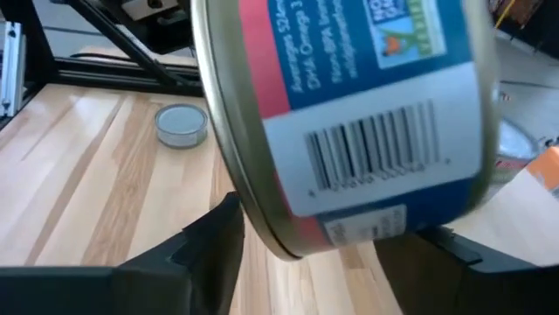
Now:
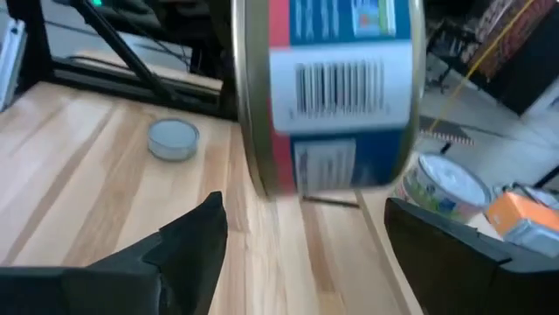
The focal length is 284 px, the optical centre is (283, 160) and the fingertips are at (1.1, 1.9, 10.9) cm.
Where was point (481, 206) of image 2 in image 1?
[525, 161]
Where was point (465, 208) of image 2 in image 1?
[508, 164]
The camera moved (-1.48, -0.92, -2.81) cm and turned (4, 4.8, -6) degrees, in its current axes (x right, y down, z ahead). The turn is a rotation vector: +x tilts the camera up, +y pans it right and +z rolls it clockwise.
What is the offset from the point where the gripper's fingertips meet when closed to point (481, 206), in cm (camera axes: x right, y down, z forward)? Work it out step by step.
In image 1: (525, 161)
Lens distortion: small
Corrected for the turn = (525, 161) rotated by (-4, -4.8, 6) degrees = (485, 203)
Shift in x = 485 − 481 = 4 px, too small to triangulate
Estimated depth ≈ 28.7 cm
Right of the camera ≈ 20.3 cm
Down from the camera ≈ 4.8 cm
Offset = (right, down, depth) − fingertips = (20.3, 4.8, 28.7) − (1.1, 1.9, 10.9) = (19.2, 2.9, 17.8) cm
Between the fingers? no
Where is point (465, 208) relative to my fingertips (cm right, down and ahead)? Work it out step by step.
In image 1: (508, 164)
Lens distortion: small
Corrected for the turn = (508, 164) rotated by (-4, -4.8, 6) degrees = (470, 204)
Shift in x = 470 − 465 = 5 px, too small to triangulate
Estimated depth ≈ 28.6 cm
Right of the camera ≈ 18.6 cm
Down from the camera ≈ 4.9 cm
Offset = (right, down, depth) − fingertips = (18.6, 4.9, 28.6) − (1.1, 1.9, 10.9) = (17.5, 3.0, 17.7) cm
Between the fingers? no
